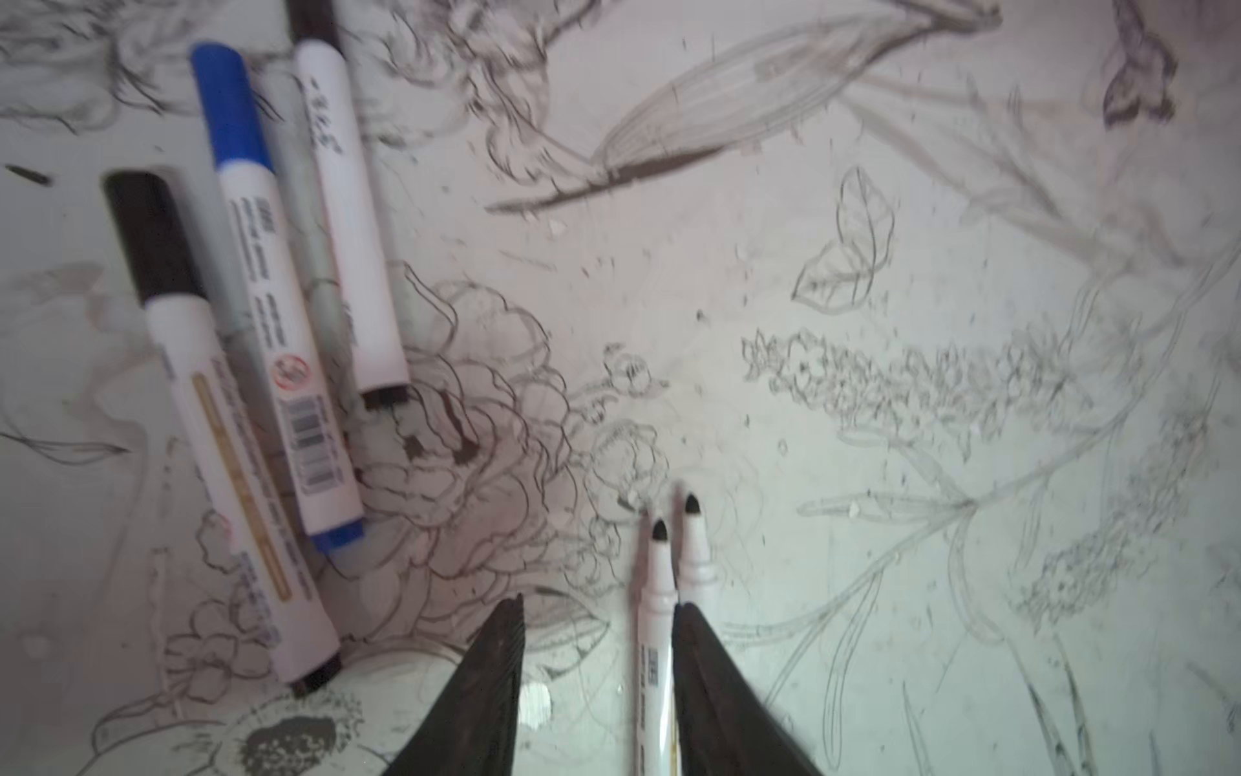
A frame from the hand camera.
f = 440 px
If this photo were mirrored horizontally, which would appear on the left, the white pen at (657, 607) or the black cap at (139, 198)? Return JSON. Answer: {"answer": "the white pen"}
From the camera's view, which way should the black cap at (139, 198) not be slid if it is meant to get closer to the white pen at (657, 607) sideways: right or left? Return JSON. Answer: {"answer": "left"}
